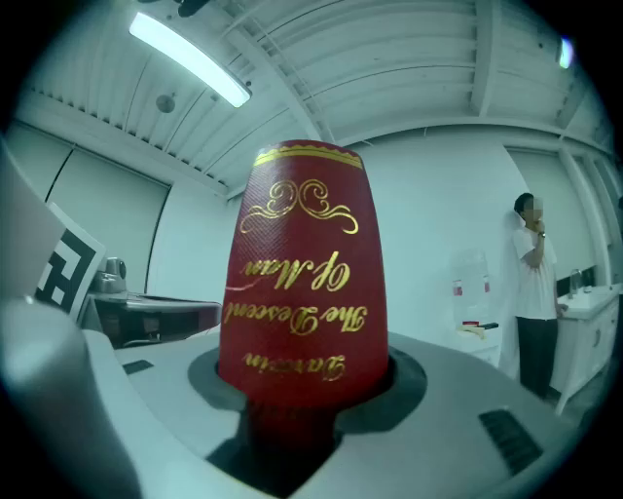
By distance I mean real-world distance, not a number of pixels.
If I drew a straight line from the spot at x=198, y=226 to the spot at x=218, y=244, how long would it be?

0.43 m

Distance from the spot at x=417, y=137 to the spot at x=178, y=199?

3.07 m

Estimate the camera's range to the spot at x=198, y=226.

1.86 m

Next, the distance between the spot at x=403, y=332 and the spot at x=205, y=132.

2.83 m

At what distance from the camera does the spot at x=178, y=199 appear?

1.58 m

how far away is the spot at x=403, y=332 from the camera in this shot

0.91 m

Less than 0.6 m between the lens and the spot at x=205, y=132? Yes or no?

no

